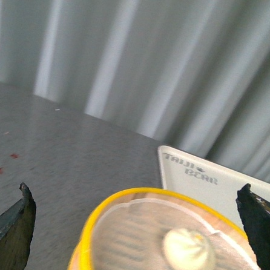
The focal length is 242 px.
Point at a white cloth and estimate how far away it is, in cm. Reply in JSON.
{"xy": [123, 243], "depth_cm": 27.1}
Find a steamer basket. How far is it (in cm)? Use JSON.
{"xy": [82, 248], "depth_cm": 20.5}
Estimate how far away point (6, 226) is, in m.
0.075
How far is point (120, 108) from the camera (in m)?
0.662
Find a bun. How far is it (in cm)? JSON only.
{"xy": [188, 253], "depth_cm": 25.2}
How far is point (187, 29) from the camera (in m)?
0.544
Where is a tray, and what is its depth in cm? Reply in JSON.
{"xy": [233, 181], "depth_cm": 62.5}
